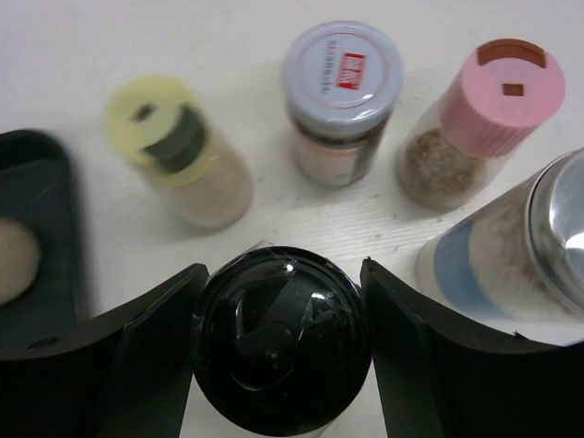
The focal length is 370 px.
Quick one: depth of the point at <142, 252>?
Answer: approximately 26.7 centimeters
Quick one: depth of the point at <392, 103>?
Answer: approximately 18.2 centimeters
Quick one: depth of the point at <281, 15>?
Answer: approximately 30.9 centimeters
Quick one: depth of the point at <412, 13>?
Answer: approximately 30.2 centimeters
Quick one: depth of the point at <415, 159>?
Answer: approximately 23.8 centimeters
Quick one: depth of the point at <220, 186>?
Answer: approximately 22.0 centimeters
